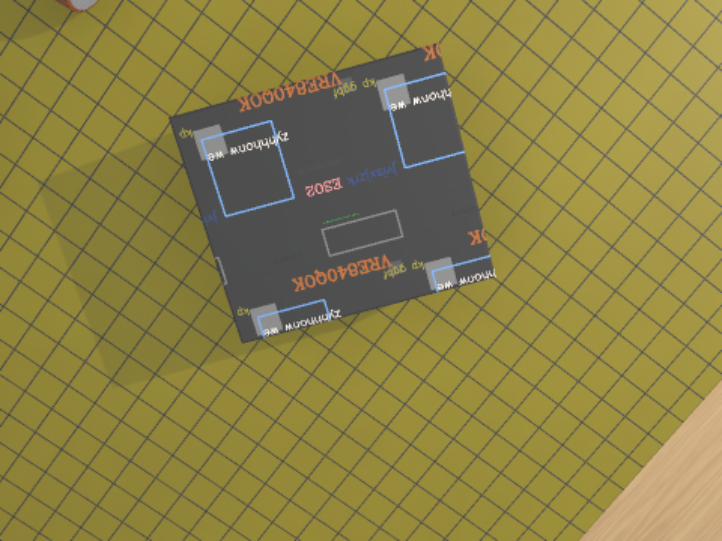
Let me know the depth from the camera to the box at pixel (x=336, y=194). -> 21.3 cm
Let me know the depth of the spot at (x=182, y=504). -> 27.8 cm
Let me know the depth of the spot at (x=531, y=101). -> 24.1 cm
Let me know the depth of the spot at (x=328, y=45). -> 24.1 cm
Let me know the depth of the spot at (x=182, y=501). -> 27.7 cm
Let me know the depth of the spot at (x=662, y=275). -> 25.1 cm
